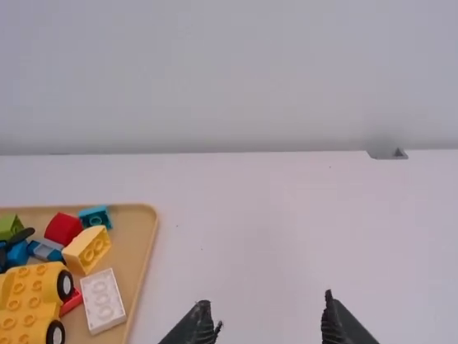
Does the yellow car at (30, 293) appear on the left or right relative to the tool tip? Left, no doubt.
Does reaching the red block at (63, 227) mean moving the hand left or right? Left.
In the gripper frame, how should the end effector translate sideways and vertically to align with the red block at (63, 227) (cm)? Move the gripper 23.0 cm left and 11.5 cm down.
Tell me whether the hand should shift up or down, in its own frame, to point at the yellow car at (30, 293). The gripper should go down.
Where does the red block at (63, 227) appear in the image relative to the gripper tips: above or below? In the image, the red block at (63, 227) is above the gripper tips.
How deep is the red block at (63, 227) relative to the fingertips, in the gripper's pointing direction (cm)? Roughly 24.5 cm ahead of the tips.
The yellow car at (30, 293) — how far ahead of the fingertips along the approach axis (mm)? About 154 mm along the axis.
